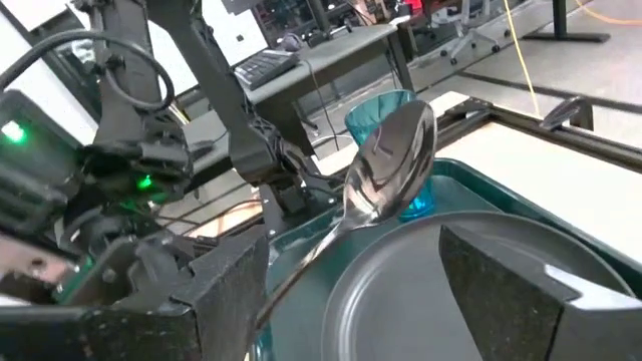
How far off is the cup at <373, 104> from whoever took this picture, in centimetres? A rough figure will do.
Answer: About 42 cm.
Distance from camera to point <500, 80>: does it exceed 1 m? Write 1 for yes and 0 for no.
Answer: 1
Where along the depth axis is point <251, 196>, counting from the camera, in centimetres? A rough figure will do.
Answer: Around 66 cm.
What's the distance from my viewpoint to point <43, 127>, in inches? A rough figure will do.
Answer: Point <43, 127> sits about 8 in away.
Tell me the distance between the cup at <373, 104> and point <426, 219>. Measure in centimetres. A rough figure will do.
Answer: ~16 cm
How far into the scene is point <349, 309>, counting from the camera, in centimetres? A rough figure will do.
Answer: It's about 33 cm away.
